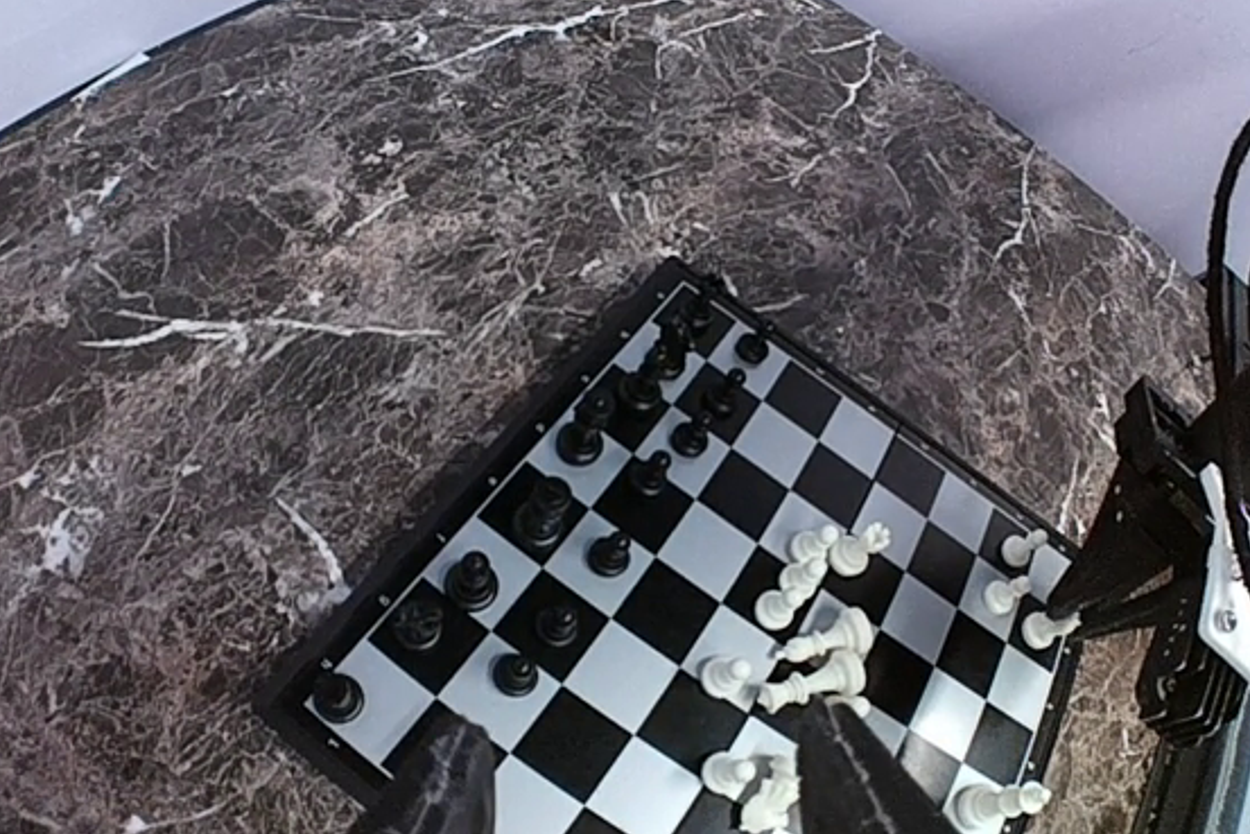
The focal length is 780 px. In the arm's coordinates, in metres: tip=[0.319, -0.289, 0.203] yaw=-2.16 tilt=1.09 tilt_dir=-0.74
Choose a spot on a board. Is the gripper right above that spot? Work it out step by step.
Board: pixel (600, 751)
Spot straight below the gripper: (500, 804)
Offset right in the image ≈ 0.032 m
Offset up in the image ≈ 0.020 m
Image right, in the arm's axes = (cos(yaw), sin(yaw)) = (cos(-2.16), sin(-2.16)) = (-0.556, -0.831)
Image up, in the arm's axes = (-sin(yaw), cos(yaw)) = (0.831, -0.556)
Move = offset right · image right + offset up · image up = 0.032 · (-0.556, -0.831) + 0.020 · (0.831, -0.556) = (-0.001, -0.038) m
New position = tip + move = (0.319, -0.289) + (-0.001, -0.038) = (0.318, -0.327) m
Distance to move = √((-0.001)² + (-0.038)²) = 0.038 m
Lined up (within 0.02 m)? 0.038 ≥ 0.02, so no
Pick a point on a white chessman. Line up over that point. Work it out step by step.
White chessman: pixel (841, 676)
Spot straight below the gripper: (500, 804)
Offset right in the image ≈ 0.121 m
Offset up in the image ≈ 0.045 m
Image right, in the arm's axes = (cos(yaw), sin(yaw)) = (cos(-2.16), sin(-2.16)) = (-0.556, -0.831)
Image up, in the arm's axes = (-sin(yaw), cos(yaw)) = (0.831, -0.556)
Move = offset right · image right + offset up · image up = 0.121 · (-0.556, -0.831) + 0.045 · (0.831, -0.556) = (-0.030, -0.126) m
New position = tip + move = (0.319, -0.289) + (-0.030, -0.126) = (0.289, -0.415) m
Distance to move = √((-0.030)² + (-0.126)²) = 0.130 m
Lined up before moving (within 0.02 m)? 0.130 ≥ 0.02, so no
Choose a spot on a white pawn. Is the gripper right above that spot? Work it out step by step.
White pawn: pixel (1018, 548)
Spot straight below the gripper: (500, 804)
Offset right in the image ≈ 0.235 m
Offset up in the image ≈ 0.105 m
Image right, in the arm's axes = (cos(yaw), sin(yaw)) = (cos(-2.16), sin(-2.16)) = (-0.556, -0.831)
Image up, in the arm's axes = (-sin(yaw), cos(yaw)) = (0.831, -0.556)
Move = offset right · image right + offset up · image up = 0.235 · (-0.556, -0.831) + 0.105 · (0.831, -0.556) = (-0.043, -0.254) m
New position = tip + move = (0.319, -0.289) + (-0.043, -0.254) = (0.276, -0.543) m
Distance to move = √((-0.043)² + (-0.254)²) = 0.258 m
Lined up (within 0.02 m)? 0.258 ≥ 0.02, so no
